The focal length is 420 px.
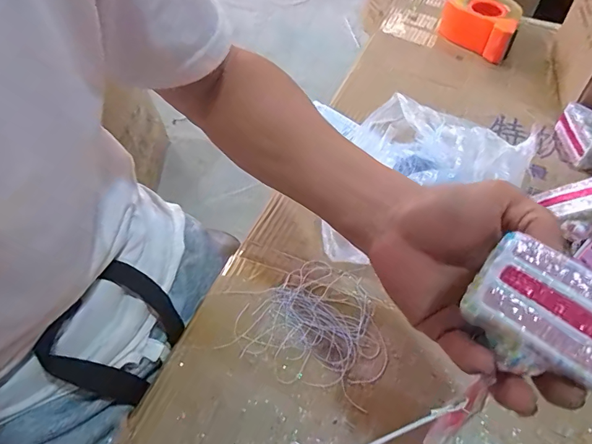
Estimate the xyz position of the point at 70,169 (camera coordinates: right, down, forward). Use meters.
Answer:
(-0.138, -0.033, 0.270)

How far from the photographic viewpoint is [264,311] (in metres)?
0.44

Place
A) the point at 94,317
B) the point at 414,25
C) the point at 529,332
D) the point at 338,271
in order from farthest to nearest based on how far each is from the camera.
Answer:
the point at 414,25 > the point at 338,271 > the point at 94,317 > the point at 529,332

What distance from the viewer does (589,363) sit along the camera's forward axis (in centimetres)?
20.0

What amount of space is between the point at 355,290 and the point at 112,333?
0.24 m

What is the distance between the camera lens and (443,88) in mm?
698

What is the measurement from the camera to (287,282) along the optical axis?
1.511ft

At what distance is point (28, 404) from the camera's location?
0.35m

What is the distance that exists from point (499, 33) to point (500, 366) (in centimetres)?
63.6

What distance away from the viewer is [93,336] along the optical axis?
362 millimetres

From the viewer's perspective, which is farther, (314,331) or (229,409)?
(314,331)

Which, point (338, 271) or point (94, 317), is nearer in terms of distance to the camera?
point (94, 317)

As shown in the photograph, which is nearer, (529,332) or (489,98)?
(529,332)

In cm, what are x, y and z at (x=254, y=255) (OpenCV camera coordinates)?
(-4.6, 3.8, 48.6)

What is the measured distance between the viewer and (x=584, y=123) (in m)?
0.55

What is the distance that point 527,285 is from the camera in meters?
0.21

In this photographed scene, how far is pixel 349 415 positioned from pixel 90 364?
228mm

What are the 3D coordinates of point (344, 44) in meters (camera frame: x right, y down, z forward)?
(0.245, -0.891, 2.113)

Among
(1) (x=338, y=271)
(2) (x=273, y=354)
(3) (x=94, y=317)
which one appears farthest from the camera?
(1) (x=338, y=271)

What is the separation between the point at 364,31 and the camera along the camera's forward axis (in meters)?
2.01

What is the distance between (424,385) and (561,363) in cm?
20.0

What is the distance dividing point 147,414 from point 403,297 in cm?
25.2

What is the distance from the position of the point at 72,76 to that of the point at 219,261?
0.30 meters
